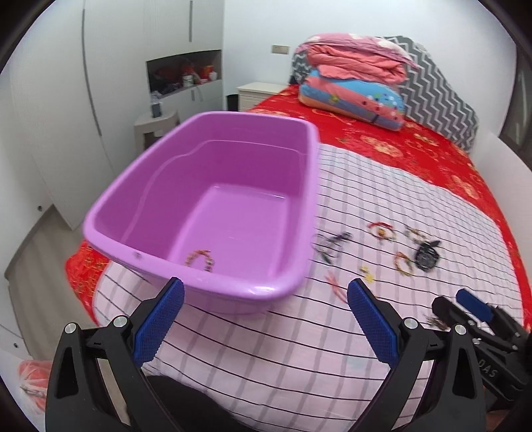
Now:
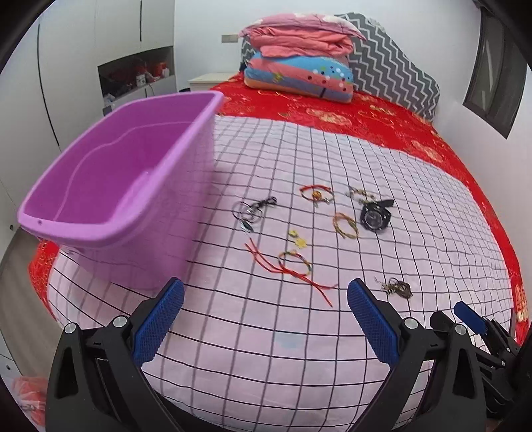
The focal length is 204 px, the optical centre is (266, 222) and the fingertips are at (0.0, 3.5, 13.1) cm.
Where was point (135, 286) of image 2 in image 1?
[215, 310]
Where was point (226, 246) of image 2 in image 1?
[309, 277]
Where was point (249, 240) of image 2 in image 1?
[328, 273]
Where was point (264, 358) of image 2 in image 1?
[336, 378]
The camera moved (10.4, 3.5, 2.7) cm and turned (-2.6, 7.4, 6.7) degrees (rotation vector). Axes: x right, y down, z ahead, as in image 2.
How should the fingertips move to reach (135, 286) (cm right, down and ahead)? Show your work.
Match in image 1: (215, 310)
Lens distortion: too large to triangulate
Depth by eye ≈ 24.9 cm
Right of the camera ≈ -19.6 cm
Down from the camera ≈ 9.7 cm
From the fingertips = (right, down, depth) - fingertips = (-19.6, 9.7, 24.9) - (0.0, 3.5, 13.1) = (-19.6, 6.2, 11.8) cm
Between the fingers? no
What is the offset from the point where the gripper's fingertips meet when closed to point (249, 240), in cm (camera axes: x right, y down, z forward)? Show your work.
Match in image 1: (328, 273)
Lens distortion: too large to triangulate
Depth by eye ≈ 33.7 cm
Right of the camera = (x - centre x) × depth / focal length = (249 - 266) × 33.7 / 204 = -2.8 cm
Down from the camera = (y - centre y) × depth / focal length = (240 - 222) × 33.7 / 204 = 3.0 cm
From the fingertips = (right, down, depth) - fingertips = (-2.8, 3.0, 33.7) - (0.0, 3.5, 13.1) = (-2.8, -0.5, 20.6) cm
Between the fingers? no
